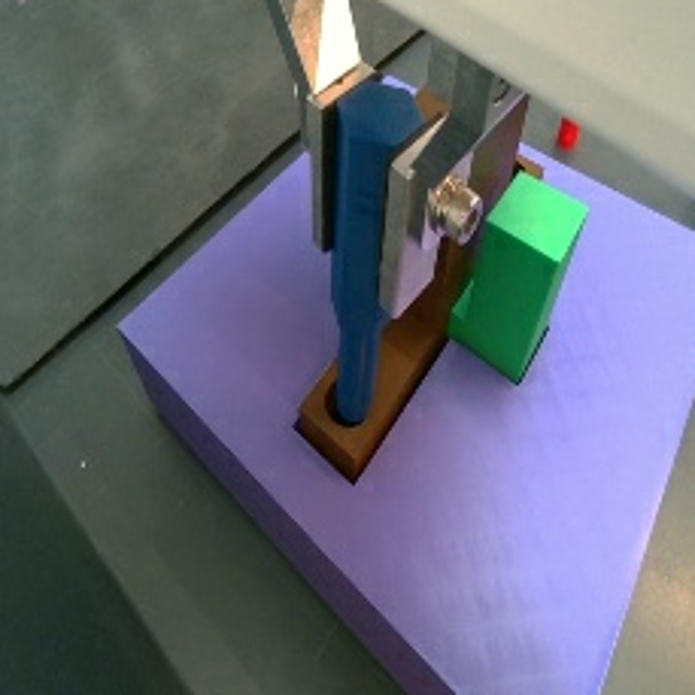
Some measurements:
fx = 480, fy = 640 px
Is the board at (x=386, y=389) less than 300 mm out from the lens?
yes
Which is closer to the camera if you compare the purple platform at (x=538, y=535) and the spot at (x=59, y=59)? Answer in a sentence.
The purple platform at (x=538, y=535) is closer.
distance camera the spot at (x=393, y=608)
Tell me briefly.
169 mm.
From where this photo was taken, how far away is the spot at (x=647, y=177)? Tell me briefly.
372 mm or so.
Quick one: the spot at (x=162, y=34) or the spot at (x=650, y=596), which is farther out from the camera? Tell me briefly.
Probably the spot at (x=162, y=34).
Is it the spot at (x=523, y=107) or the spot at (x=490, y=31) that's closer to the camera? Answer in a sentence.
The closer one is the spot at (x=490, y=31).
